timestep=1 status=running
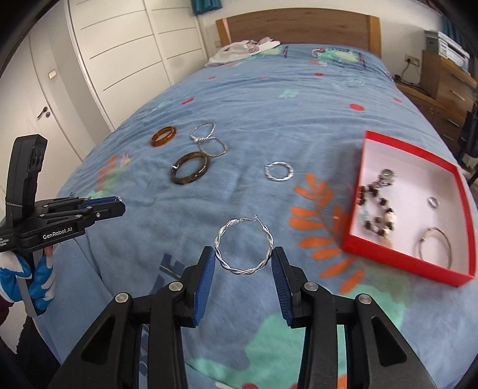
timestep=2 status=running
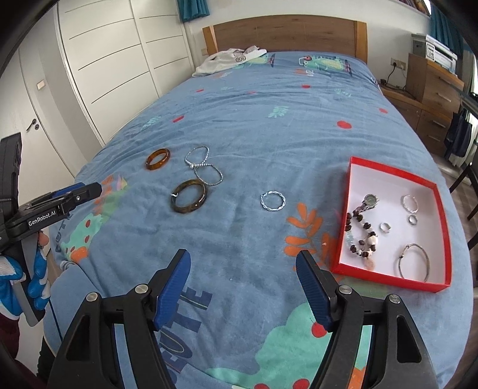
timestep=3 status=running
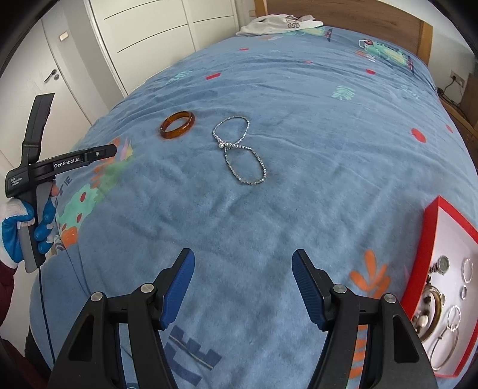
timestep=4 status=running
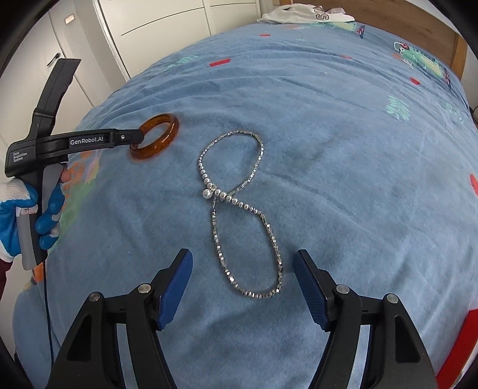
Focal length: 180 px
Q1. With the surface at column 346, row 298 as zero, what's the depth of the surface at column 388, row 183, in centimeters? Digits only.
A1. 6.6

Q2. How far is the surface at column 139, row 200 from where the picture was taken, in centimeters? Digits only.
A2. 16.5

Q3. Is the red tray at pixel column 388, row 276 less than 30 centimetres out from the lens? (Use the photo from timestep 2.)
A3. Yes.

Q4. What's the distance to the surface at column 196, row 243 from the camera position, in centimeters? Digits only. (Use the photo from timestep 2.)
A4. 27.3

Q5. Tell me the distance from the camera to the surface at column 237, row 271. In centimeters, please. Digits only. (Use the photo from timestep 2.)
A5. 23.5

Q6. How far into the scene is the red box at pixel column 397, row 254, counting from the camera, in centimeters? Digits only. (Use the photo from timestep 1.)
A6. 12.8

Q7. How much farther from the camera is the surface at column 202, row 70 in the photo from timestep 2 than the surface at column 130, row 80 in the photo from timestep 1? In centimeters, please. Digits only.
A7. 22.8

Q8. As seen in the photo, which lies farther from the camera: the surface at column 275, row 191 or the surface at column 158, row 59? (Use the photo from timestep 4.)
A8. surface at column 158, row 59

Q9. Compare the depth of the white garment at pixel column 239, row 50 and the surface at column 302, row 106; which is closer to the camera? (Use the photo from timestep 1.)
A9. surface at column 302, row 106

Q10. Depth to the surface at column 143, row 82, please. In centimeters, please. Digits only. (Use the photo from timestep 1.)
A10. 107.2

